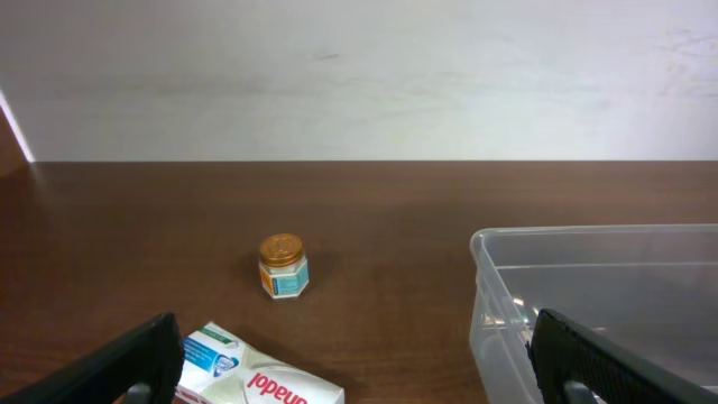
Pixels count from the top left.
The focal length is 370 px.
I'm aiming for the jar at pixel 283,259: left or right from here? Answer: Left
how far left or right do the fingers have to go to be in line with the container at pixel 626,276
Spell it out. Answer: Twenty-one centimetres to the right
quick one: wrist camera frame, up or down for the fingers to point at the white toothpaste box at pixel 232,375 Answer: Down
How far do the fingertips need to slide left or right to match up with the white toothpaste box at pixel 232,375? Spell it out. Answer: Eight centimetres to the left
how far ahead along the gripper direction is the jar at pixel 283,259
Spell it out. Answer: Twenty centimetres
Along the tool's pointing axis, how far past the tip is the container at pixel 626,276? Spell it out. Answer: Sixteen centimetres
